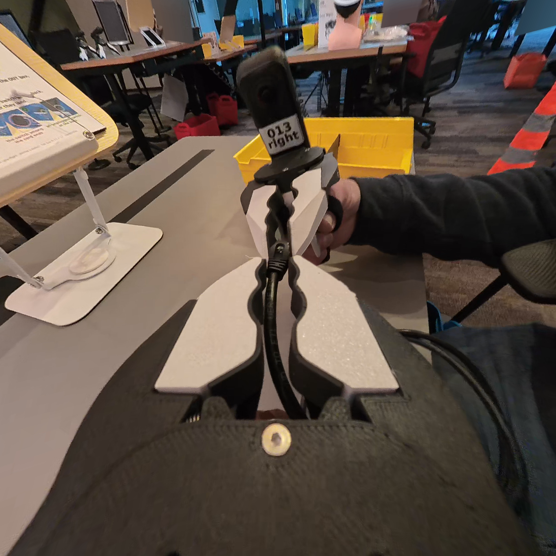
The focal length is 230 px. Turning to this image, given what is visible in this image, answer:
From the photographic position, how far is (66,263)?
0.423m

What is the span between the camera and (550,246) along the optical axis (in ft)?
0.832

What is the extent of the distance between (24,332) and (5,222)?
2.706 metres

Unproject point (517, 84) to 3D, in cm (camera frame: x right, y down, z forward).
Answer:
(309.2, -249.4, 301.0)

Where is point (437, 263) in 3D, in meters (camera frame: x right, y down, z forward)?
(0.861, -0.076, 1.255)

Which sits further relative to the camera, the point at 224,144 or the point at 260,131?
the point at 224,144

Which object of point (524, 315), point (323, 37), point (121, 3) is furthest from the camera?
point (121, 3)

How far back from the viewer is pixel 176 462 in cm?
4.6

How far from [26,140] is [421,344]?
53.5 cm

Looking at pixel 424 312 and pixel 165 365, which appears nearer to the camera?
pixel 165 365

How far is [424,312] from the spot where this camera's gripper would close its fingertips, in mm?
239

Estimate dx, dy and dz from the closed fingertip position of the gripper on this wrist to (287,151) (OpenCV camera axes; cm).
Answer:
(1.0, -12.6, 10.8)

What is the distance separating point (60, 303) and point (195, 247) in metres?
0.216

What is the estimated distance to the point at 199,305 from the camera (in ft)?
0.299

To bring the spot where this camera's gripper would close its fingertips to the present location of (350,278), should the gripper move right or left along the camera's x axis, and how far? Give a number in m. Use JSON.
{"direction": "right", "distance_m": 0.104}

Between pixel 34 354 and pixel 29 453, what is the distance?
0.425 ft

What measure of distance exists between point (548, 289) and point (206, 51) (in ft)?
11.699

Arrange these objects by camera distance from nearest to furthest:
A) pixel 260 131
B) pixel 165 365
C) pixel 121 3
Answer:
pixel 165 365 → pixel 260 131 → pixel 121 3

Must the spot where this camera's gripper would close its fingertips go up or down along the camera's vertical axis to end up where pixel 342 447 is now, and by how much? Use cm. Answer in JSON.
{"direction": "down", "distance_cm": 4.5}

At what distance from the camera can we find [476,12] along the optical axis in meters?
1.666

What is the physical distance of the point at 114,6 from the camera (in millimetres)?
2301

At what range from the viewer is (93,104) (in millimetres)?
372

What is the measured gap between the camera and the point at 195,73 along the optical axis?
265.6 cm

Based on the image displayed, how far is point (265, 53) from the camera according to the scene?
0.602ft

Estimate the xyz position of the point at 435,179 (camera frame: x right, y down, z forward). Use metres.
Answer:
(0.196, -0.123, 0.291)

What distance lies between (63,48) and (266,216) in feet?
10.192

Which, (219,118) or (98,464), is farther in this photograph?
(219,118)
